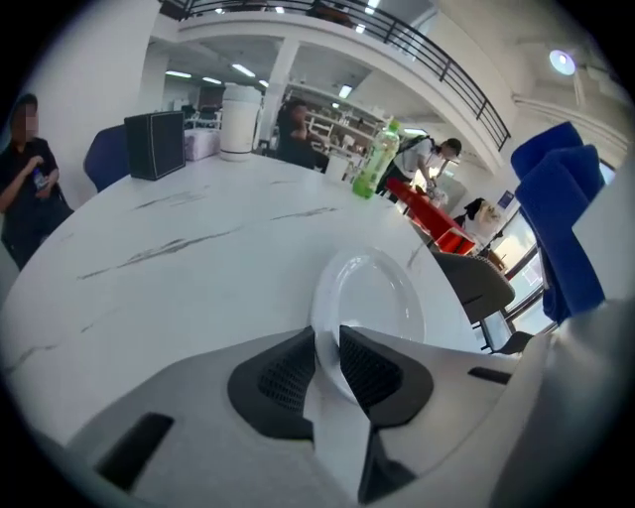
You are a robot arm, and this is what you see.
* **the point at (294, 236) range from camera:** 193 mm.
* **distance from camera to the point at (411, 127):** 3591 mm.
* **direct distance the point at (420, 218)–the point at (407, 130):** 5099 mm.
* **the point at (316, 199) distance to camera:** 292 mm.
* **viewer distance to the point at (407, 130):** 3899 mm.
